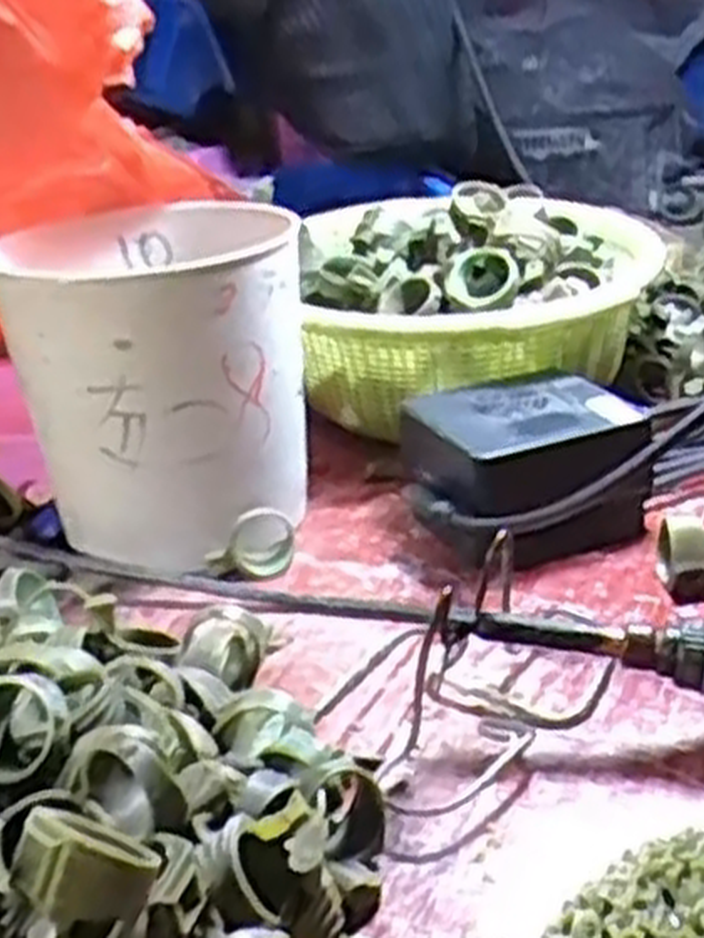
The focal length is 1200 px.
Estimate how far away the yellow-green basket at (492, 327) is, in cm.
57.8
